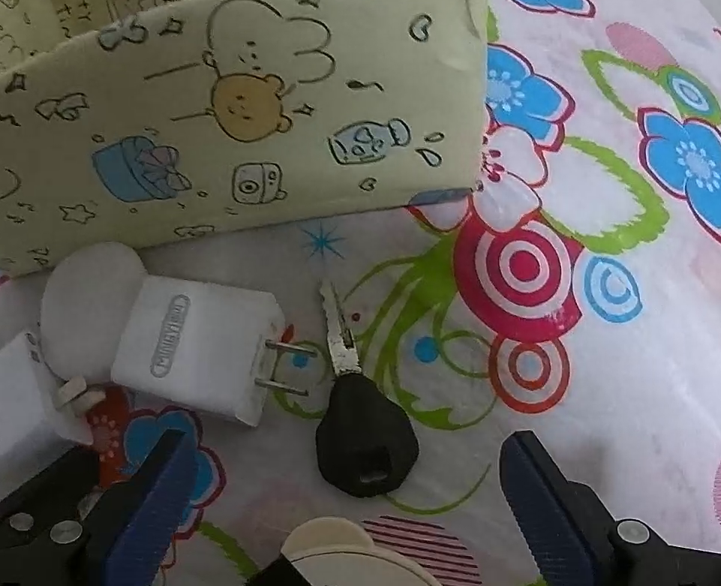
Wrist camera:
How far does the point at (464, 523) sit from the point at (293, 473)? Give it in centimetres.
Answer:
approx. 5.7 centimeters
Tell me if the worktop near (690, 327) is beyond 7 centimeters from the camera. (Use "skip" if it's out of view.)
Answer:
yes
